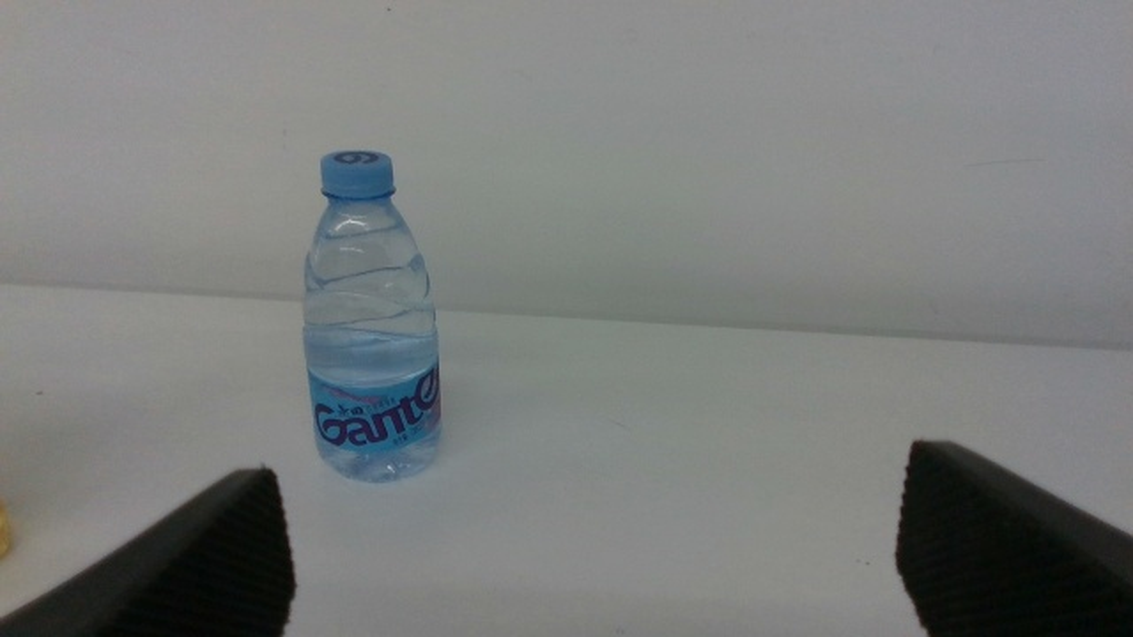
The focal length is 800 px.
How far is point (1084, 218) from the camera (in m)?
0.608
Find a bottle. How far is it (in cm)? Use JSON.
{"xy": [367, 301], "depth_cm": 38.8}
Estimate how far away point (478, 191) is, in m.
0.618
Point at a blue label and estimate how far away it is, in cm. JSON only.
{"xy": [372, 418], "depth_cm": 40.8}
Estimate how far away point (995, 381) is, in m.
0.555
